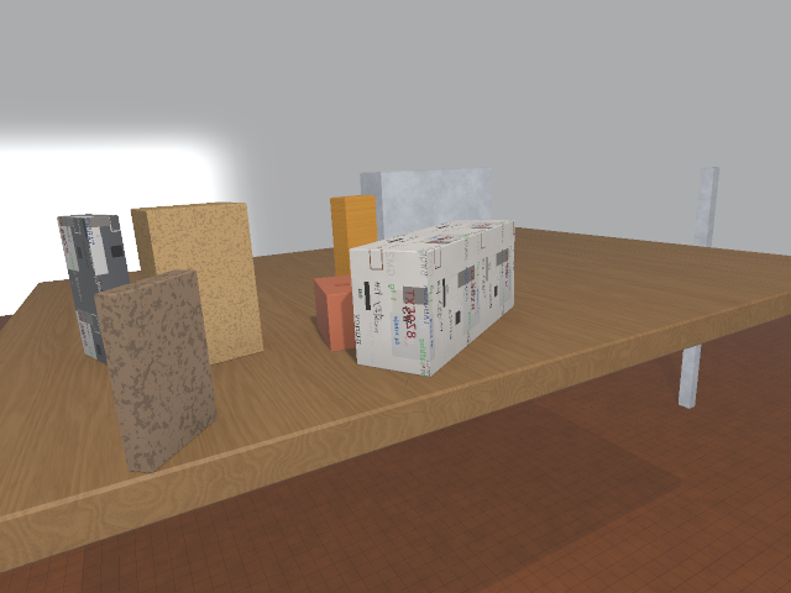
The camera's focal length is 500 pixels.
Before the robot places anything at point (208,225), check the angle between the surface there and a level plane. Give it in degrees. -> 90°
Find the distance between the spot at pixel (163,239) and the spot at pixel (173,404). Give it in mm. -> 154 millimetres
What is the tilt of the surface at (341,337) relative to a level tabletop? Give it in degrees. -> 90°
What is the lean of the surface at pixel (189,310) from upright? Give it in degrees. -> 0°
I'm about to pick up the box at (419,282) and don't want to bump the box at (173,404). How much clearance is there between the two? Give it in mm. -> 120 millimetres
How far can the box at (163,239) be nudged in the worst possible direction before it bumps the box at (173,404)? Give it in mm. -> 90 millimetres
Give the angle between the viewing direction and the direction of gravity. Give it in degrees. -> 76°
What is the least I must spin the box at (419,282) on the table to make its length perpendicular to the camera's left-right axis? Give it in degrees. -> 30°
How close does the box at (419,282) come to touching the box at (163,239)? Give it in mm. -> 97 millimetres
